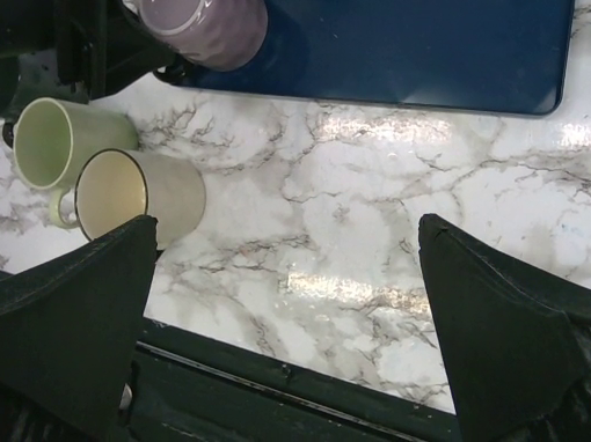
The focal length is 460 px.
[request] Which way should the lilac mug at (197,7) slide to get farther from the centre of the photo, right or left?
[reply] left
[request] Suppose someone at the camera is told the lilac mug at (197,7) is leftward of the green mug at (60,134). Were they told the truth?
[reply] no
